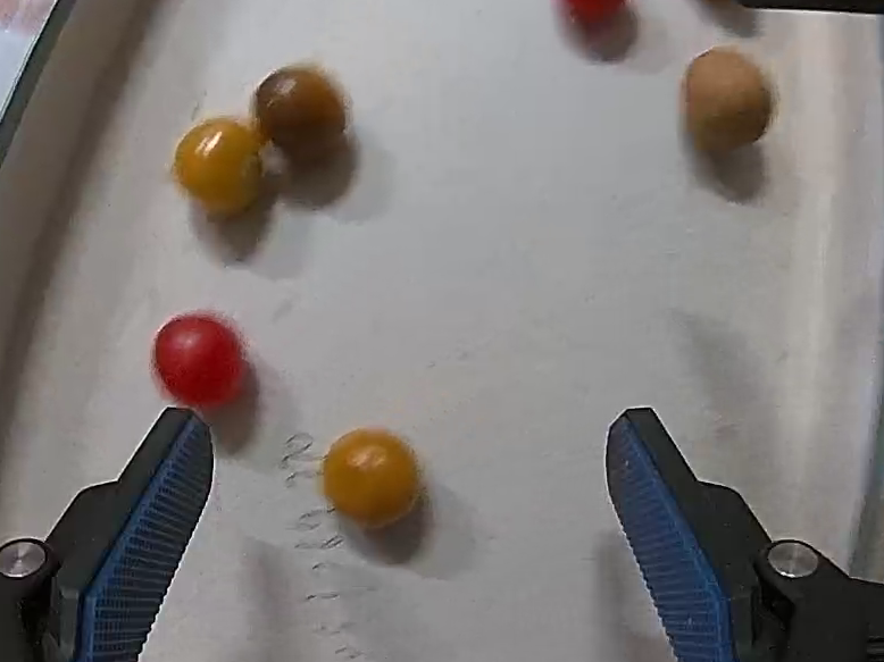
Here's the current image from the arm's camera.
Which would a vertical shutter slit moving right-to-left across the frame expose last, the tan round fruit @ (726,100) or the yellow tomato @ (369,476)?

The yellow tomato

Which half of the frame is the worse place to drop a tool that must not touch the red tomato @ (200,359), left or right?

Left

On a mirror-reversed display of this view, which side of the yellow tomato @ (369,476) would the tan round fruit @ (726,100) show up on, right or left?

Left

